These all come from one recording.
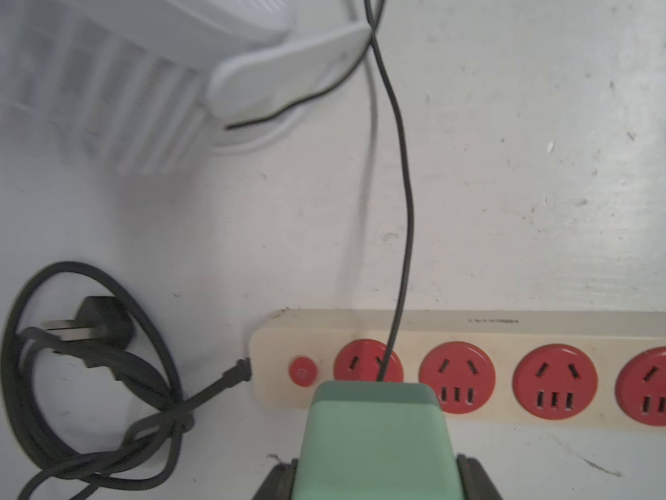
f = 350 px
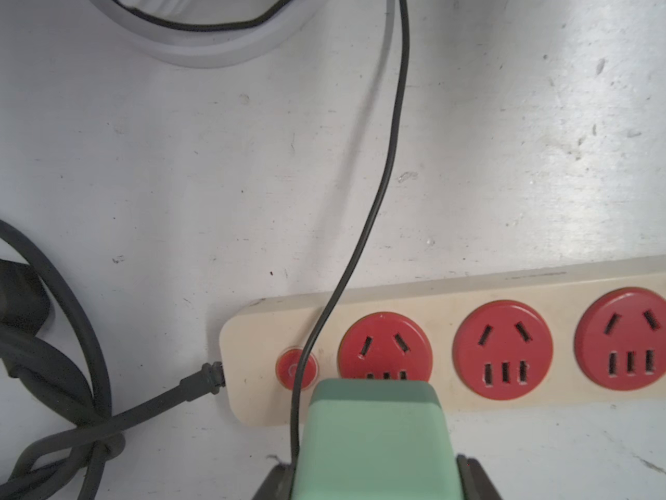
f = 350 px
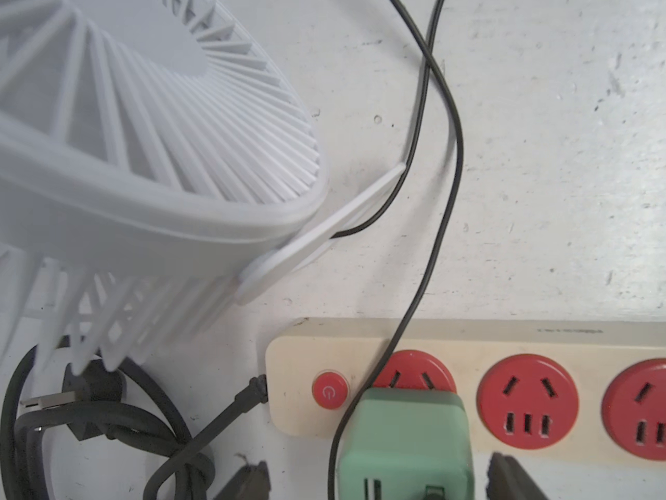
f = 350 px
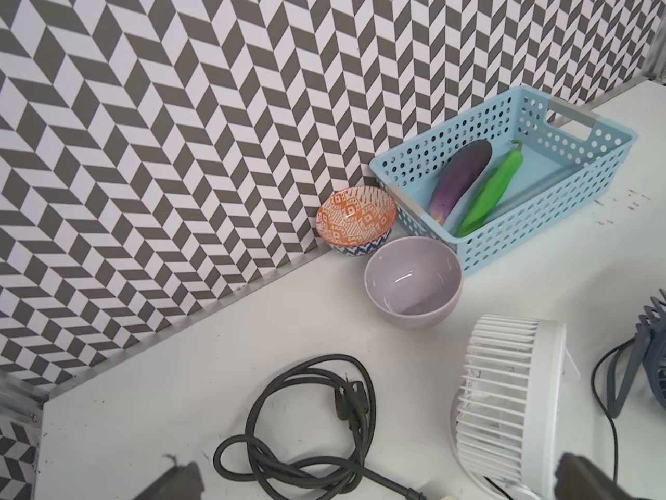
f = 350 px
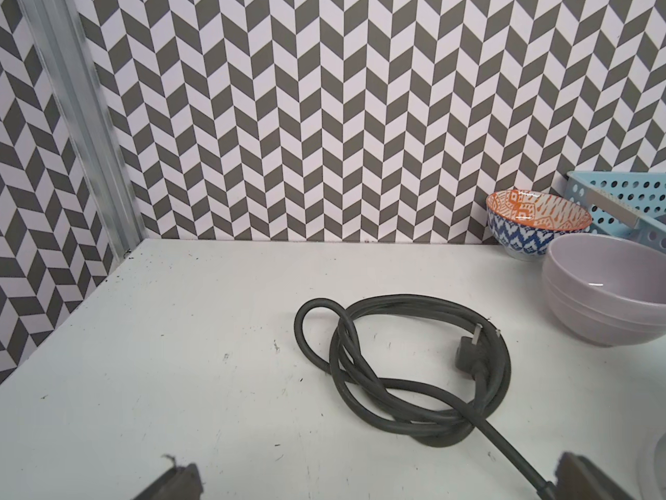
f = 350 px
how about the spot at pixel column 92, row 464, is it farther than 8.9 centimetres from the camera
Yes
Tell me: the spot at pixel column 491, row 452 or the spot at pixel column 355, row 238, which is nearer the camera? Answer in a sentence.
It's the spot at pixel column 491, row 452.
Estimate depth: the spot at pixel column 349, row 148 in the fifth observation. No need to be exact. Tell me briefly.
Close to 46 centimetres.
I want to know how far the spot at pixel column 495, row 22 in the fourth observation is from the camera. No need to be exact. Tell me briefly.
Depth: 53 centimetres.
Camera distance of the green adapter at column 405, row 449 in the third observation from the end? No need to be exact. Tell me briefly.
Depth: 10 centimetres.
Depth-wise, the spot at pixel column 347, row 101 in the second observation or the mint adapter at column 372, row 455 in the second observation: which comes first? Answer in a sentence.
That would be the mint adapter at column 372, row 455 in the second observation.
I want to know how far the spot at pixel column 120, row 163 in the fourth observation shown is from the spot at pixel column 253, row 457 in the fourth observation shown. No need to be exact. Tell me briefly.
About 34 centimetres apart.
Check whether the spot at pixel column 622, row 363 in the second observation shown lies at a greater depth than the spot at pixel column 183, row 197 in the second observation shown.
No
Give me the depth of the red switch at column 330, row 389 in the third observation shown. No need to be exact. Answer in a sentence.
It's about 14 centimetres away.
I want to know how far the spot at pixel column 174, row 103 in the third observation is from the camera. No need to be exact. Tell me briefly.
Depth: 9 centimetres.
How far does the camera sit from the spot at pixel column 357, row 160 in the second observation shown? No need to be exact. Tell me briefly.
Roughly 15 centimetres.
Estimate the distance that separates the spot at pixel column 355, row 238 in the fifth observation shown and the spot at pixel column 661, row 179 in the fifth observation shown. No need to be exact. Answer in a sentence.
I'd say 41 centimetres.
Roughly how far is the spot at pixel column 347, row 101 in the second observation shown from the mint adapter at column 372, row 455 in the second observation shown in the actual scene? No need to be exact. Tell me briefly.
Somewhere around 13 centimetres.
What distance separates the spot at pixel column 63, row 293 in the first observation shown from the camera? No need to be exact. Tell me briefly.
24 centimetres.
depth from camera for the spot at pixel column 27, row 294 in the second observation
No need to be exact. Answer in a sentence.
That's 15 centimetres.
